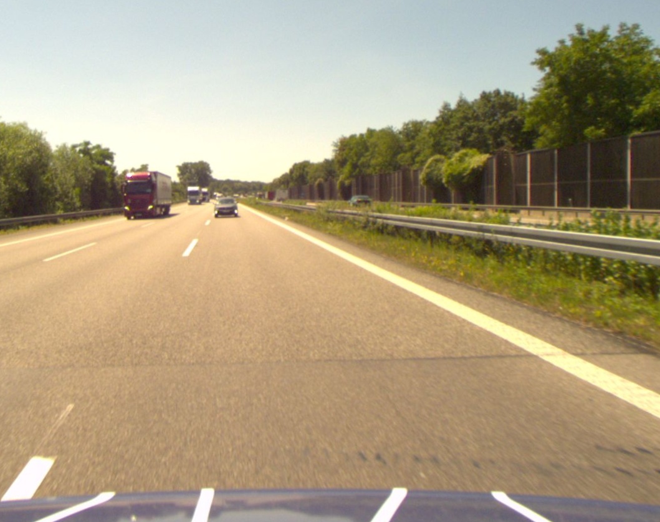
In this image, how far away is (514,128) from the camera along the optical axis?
2499 inches

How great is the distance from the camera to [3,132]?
33.7m

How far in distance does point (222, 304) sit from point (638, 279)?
5.52m

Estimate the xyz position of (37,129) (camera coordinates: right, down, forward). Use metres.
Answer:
(-23.58, -10.45, 40.99)

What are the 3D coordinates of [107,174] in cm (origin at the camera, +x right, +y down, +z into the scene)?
(-2566, -975, 6029)

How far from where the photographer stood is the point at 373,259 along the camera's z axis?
14.5 meters

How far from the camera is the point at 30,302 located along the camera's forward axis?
28.6ft

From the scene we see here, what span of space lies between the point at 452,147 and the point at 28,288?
67243 millimetres

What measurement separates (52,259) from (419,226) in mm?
10289

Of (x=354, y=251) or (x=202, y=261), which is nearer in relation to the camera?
(x=202, y=261)

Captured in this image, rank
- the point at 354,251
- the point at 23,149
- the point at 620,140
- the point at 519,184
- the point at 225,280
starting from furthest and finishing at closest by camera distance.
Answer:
the point at 519,184 → the point at 620,140 → the point at 23,149 → the point at 354,251 → the point at 225,280

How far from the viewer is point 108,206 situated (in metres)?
62.2

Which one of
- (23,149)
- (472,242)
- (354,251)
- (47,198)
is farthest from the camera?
(47,198)

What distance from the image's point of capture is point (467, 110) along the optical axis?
2640 inches

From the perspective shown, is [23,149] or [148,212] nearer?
[23,149]

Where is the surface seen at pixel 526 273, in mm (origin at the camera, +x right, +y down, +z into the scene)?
(3193, 156, 10842)

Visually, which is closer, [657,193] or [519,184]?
[657,193]

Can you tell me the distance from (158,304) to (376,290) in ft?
11.9

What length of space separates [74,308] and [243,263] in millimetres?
5901

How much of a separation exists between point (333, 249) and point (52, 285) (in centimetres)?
850

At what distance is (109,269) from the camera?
12950 mm

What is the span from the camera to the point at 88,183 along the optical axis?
5903cm

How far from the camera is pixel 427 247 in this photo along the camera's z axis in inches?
614
